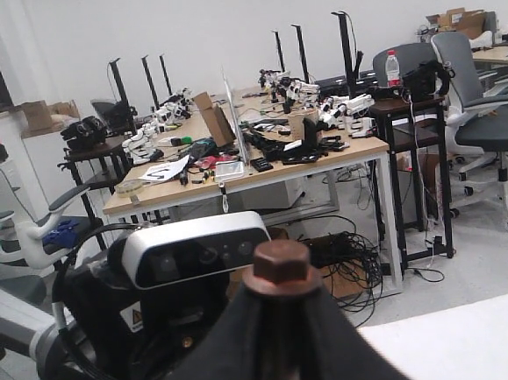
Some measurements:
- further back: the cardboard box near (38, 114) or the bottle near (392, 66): the cardboard box
